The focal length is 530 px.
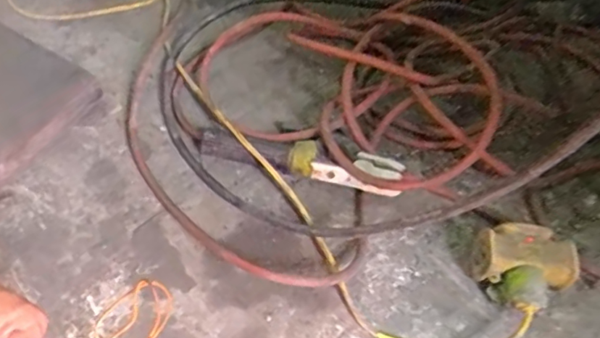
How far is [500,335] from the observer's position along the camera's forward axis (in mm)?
537

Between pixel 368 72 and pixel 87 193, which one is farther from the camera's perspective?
pixel 368 72

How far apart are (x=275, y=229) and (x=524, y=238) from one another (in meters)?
0.25

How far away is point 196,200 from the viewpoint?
1.909 feet

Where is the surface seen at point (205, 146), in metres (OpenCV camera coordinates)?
(-0.112, -0.025, 0.618)

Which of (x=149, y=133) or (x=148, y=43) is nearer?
(x=149, y=133)

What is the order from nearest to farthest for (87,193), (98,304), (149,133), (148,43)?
(98,304), (87,193), (149,133), (148,43)

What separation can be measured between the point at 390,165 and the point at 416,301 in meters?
0.15

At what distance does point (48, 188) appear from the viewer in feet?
1.87

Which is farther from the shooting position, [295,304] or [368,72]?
[368,72]

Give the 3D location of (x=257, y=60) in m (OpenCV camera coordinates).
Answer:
(-0.063, -0.147, 0.754)

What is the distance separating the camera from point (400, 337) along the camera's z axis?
51.9 cm

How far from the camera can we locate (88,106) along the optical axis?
0.65 m

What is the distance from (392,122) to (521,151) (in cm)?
17.2

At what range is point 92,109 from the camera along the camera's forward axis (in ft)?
2.14

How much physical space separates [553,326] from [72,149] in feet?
1.82

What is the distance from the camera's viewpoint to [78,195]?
57.1 centimetres

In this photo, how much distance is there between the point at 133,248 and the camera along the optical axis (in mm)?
537

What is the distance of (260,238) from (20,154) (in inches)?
11.21

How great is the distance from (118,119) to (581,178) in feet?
1.85

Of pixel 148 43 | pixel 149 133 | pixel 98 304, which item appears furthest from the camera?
pixel 148 43

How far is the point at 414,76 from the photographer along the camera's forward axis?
2.154 feet

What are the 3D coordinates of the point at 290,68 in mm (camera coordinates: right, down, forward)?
(-17, -133, 744)
